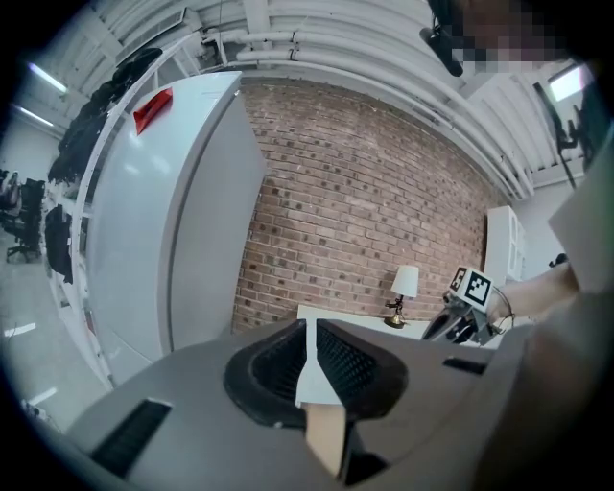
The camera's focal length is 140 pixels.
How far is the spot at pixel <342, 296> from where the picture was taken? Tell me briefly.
I'd say 0.849 metres.
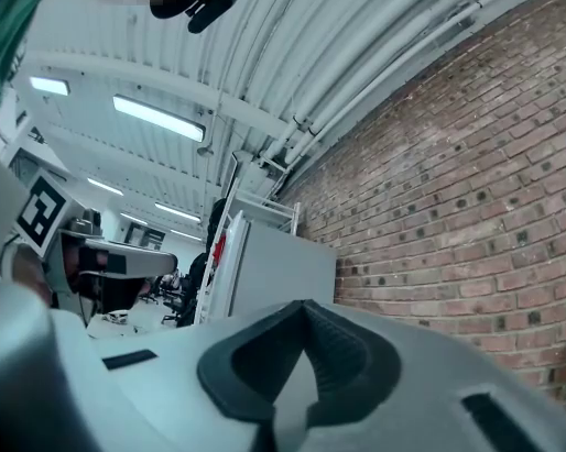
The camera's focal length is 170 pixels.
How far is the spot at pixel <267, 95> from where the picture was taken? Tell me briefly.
I'd say 1.386 metres.
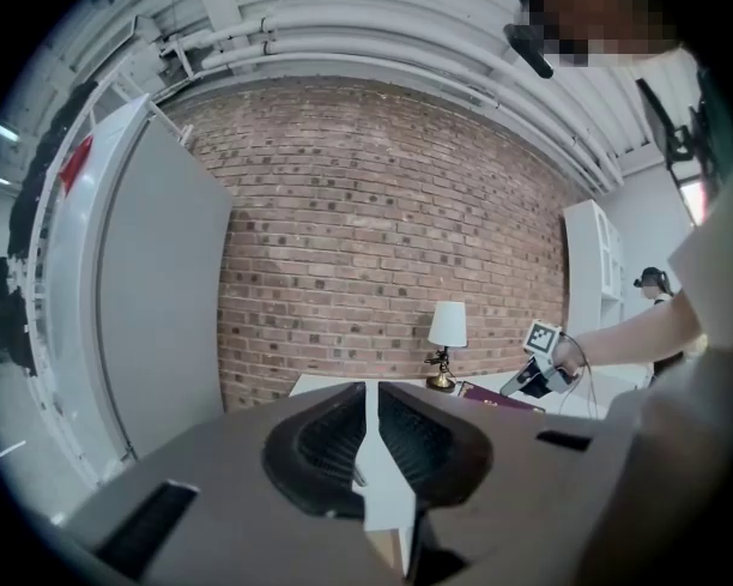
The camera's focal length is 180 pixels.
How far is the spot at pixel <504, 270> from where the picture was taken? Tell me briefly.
I'd say 0.857 metres.
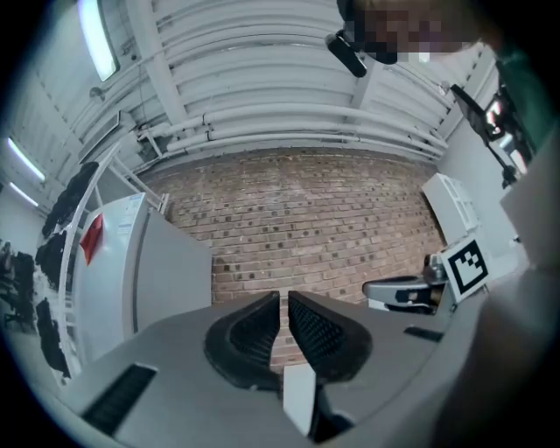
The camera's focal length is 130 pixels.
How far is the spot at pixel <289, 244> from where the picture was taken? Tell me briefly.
I'd say 0.852 metres.
